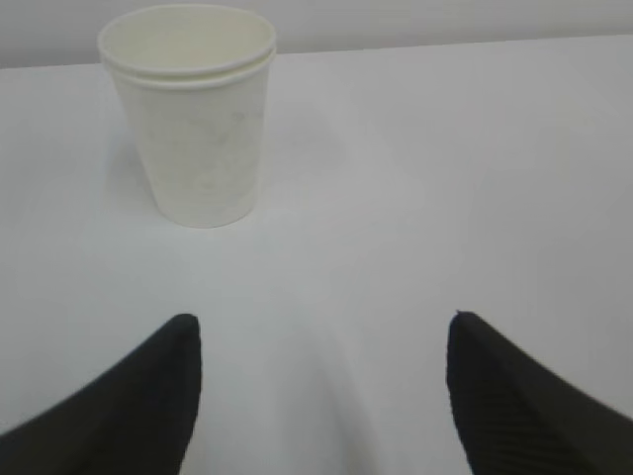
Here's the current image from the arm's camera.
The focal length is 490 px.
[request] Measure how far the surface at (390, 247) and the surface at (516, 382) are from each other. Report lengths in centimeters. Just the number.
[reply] 16.5
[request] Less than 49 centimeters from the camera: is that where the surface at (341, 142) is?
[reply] Yes
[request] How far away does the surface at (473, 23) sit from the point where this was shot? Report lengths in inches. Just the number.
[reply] 18.9
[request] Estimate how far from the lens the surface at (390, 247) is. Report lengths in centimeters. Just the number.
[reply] 24.8
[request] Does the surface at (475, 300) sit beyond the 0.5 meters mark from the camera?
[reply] No
